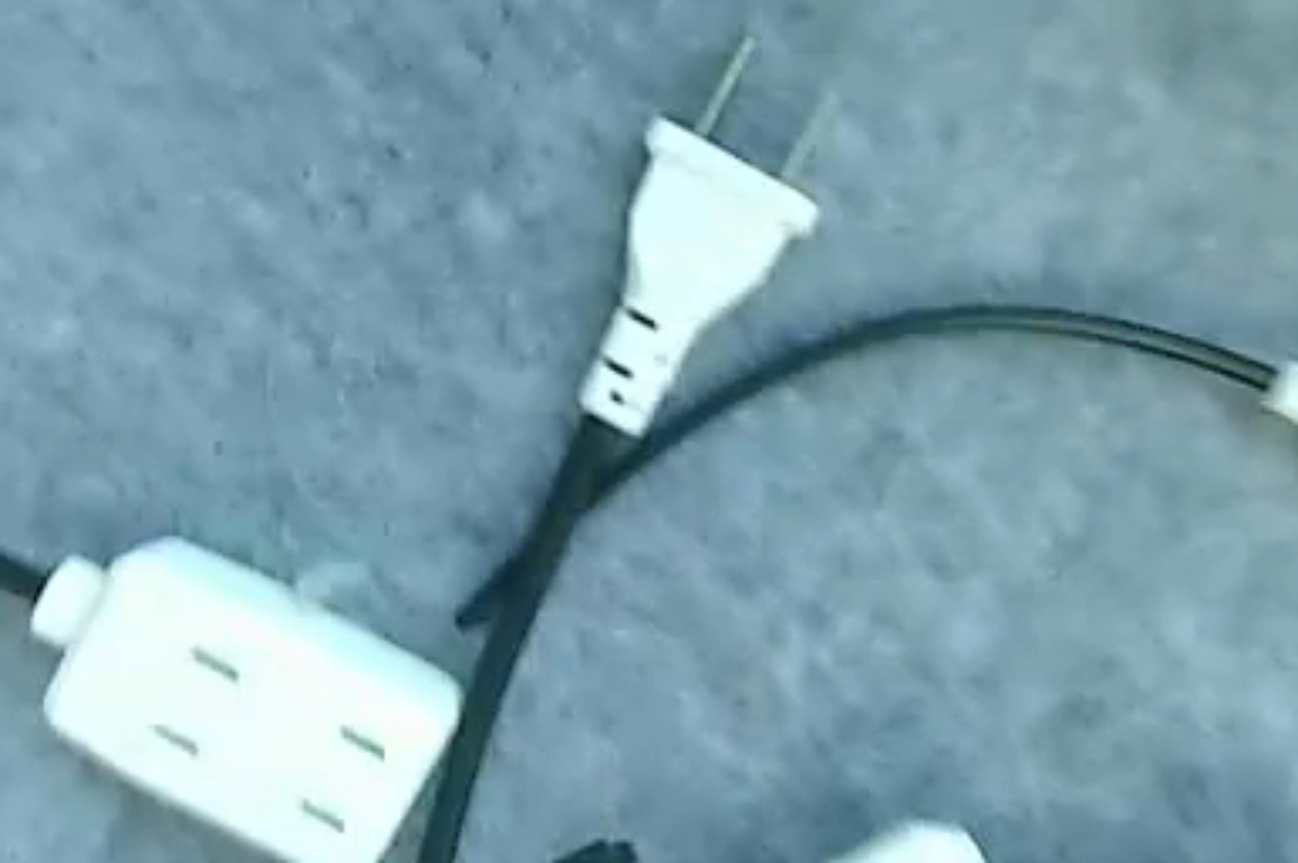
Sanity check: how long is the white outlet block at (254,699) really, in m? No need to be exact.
roughly 0.06 meters
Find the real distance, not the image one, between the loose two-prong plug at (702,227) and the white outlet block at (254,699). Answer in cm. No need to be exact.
roughly 9 centimeters
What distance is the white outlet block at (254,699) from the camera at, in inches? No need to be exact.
roughly 8 inches
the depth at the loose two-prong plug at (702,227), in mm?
roughly 203 millimeters
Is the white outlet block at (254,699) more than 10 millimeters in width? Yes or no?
yes
